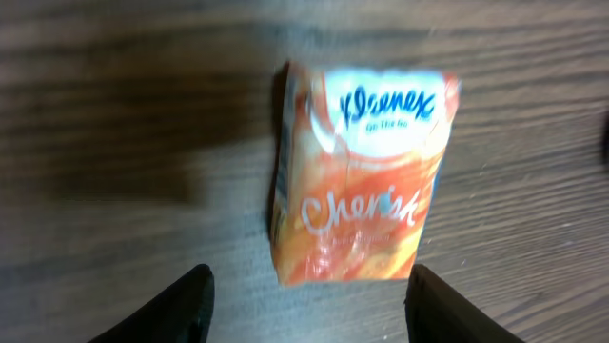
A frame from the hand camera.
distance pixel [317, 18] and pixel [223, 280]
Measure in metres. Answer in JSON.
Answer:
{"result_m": 0.107}
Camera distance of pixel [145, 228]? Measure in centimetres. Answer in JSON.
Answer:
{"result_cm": 11.4}
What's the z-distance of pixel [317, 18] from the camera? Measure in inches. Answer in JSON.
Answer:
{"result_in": 3.9}
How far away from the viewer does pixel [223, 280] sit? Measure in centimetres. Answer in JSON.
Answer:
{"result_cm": 12.9}
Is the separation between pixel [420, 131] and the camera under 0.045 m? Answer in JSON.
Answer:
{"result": false}
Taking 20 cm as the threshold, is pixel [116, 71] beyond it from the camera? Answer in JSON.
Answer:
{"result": false}
